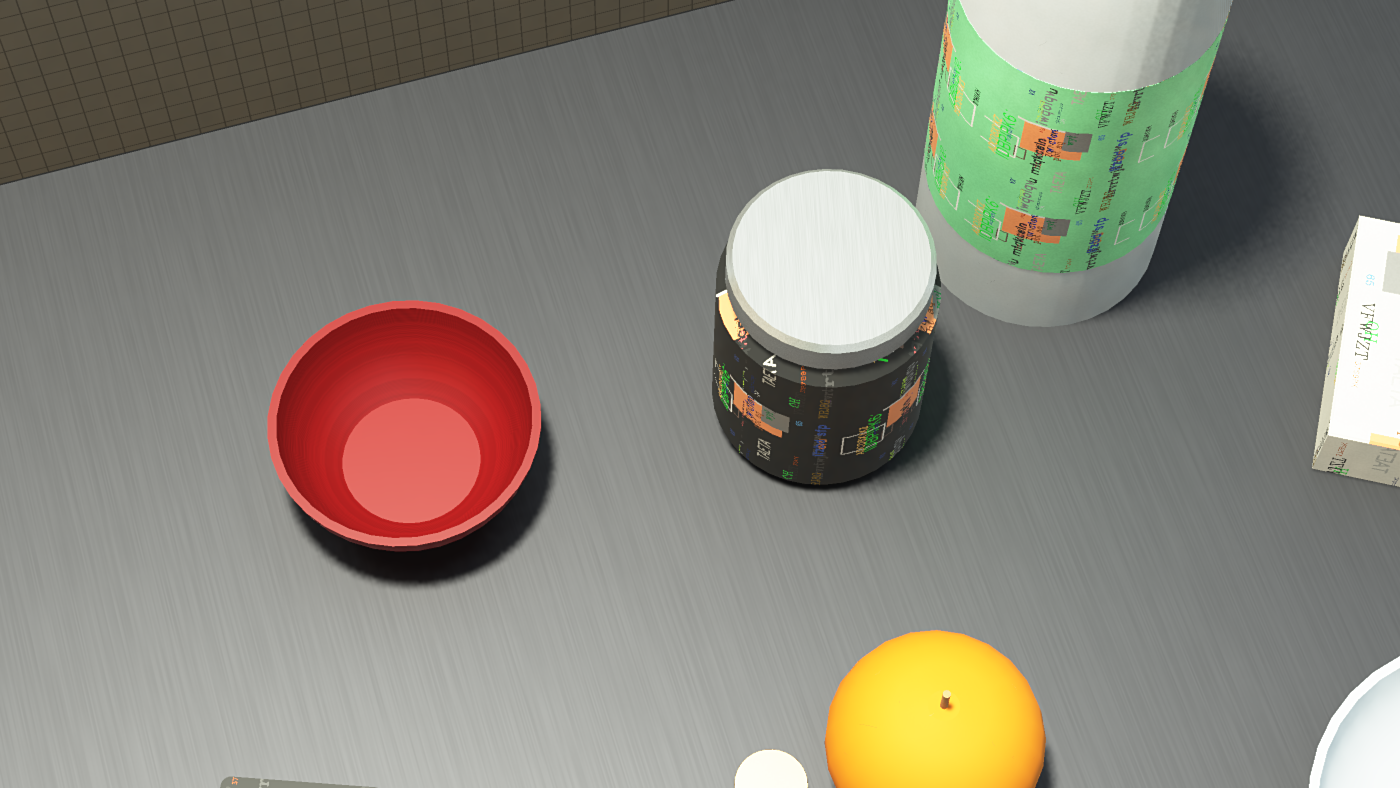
Operator: Estimate depth: the spot at pixel (940, 241). Give it in centimeters. Answer in JSON.
Robot: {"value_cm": 101.2}
Operator: Estimate depth: the bowl near (404, 425). Give it in centimeters. Answer in JSON.
Robot: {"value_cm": 99.8}
Operator: Estimate depth: the jar near (824, 326). Give it in centimeters. Answer in JSON.
Robot: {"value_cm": 90.8}
Operator: Estimate depth: the spot at pixel (1135, 285). Give it in centimeters. Answer in JSON.
Robot: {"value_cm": 103.1}
Operator: Estimate depth: the spot at pixel (850, 738). Give it in centimeters. Answer in JSON.
Robot: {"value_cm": 89.8}
